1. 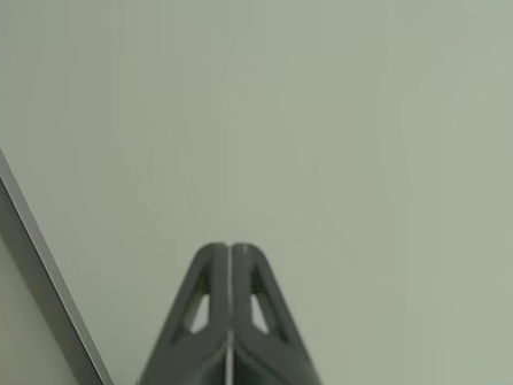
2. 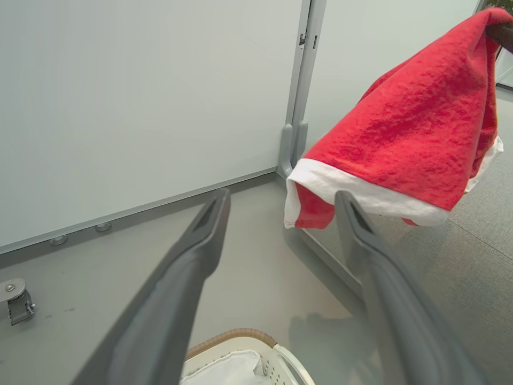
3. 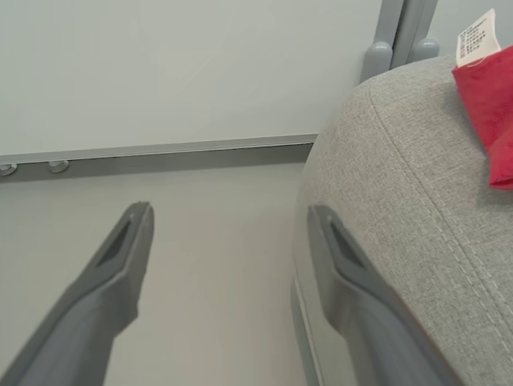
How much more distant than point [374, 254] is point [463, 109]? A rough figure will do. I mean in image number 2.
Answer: Around 10 centimeters.
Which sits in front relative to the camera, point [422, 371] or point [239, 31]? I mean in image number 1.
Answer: Point [239, 31].
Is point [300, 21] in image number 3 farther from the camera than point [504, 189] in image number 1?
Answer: No.
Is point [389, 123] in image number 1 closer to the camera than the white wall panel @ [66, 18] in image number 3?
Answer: No.
